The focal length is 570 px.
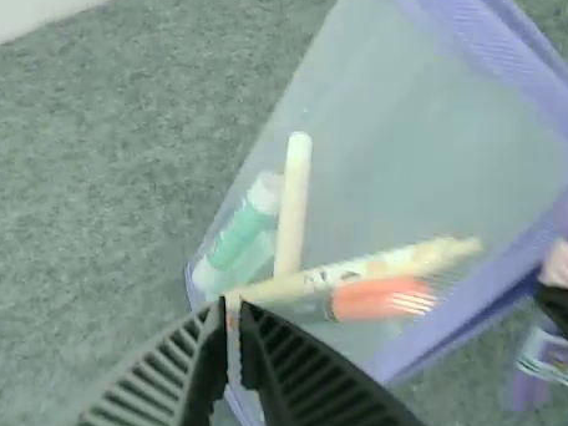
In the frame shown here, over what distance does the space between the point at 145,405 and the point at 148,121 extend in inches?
9.25

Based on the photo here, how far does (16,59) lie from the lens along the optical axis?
1.013ft

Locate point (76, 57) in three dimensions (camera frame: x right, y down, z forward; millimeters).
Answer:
(-116, -87, 314)

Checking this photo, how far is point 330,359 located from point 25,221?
0.216 m

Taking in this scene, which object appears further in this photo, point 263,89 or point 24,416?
point 263,89

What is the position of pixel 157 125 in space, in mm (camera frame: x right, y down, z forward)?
(-69, -48, 307)

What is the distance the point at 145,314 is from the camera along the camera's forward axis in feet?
0.874

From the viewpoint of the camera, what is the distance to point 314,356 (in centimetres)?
10.9

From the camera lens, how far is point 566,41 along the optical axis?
1.225 feet

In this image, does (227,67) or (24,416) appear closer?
(24,416)

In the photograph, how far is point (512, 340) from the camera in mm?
282

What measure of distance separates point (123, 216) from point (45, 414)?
3.86 inches

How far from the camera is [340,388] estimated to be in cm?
9.9

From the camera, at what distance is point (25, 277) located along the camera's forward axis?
0.869 feet

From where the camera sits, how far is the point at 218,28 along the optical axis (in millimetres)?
337

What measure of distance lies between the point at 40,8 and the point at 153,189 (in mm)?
132
